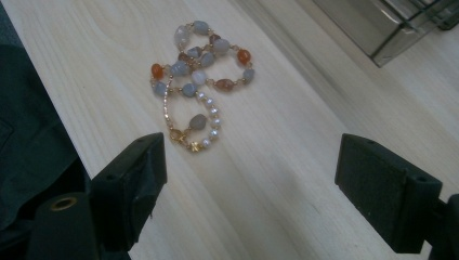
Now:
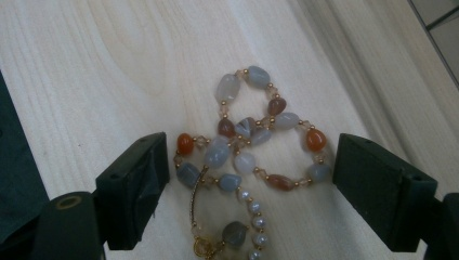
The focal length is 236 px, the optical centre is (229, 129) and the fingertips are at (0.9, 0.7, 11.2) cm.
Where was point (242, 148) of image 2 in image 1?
[195, 68]
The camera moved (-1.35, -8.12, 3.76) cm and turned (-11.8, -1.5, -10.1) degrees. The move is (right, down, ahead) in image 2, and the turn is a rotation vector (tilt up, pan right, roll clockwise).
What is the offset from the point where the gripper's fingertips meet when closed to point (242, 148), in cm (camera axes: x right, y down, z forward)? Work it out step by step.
In image 1: (195, 68)
Lens distortion: small
Without the rotation = (195, 68) rotated by (11.8, 1.5, 10.1) degrees = (215, 8)
Shift in y = 8 − 148 = -140 px
Pixels from centre = 8 − 129 = -121 px
Depth = (focal length × move down − pixels from centre × move ahead) / shift = (236 × (-8.12) − (-121) × 3.76) / (-140) = (-1916.32 − (-454.96)) / (-140) = -1461.36 / (-140) = 10.4 cm
Right of the camera = (x − centre x) × depth / focal length = (242 − 229) × 10.4 / 236 = 0.6 cm
Down from the camera = (y − centre y) × depth / focal length = (148 − 129) × 10.4 / 236 = 0.8 cm
From the fingertips = (right, down, depth) − fingertips = (0.6, 0.8, 10.4) − (0.9, 0.7, 11.2) = (-0.3, 0.1, -0.8) cm
Is that point where the fingertips would close? yes
